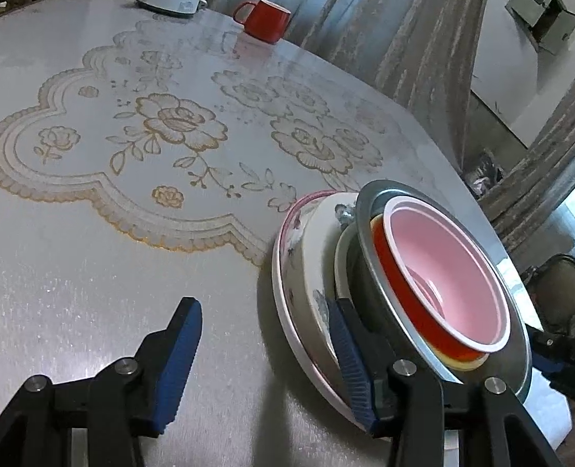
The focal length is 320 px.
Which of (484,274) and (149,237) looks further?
(484,274)

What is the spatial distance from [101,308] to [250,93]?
1.092 feet

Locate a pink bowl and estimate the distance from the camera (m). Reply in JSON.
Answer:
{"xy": [449, 268], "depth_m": 0.212}

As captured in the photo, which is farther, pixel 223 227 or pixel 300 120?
pixel 300 120

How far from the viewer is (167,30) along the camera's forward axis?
413mm

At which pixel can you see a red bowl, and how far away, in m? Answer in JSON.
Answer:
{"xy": [398, 280], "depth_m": 0.139}

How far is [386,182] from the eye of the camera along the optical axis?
0.210 metres

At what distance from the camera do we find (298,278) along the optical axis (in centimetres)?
16.0

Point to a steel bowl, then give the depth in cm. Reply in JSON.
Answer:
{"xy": [366, 242], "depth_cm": 14.6}

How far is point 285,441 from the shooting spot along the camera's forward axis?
0.441ft

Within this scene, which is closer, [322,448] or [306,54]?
[322,448]

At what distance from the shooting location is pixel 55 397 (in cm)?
6.0

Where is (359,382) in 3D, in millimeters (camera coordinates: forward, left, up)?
(81, -21, -42)

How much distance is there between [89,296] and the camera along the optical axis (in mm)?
130

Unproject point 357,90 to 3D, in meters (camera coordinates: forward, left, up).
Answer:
(0.715, -0.176, 0.349)

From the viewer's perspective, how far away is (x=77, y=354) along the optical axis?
0.363 feet

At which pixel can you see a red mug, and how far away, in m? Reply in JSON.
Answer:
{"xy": [264, 19], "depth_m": 0.580}

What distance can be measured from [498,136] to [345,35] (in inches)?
69.62

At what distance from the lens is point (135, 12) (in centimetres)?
41.7

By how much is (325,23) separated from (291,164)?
1704mm

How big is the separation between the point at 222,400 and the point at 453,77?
7.060 feet
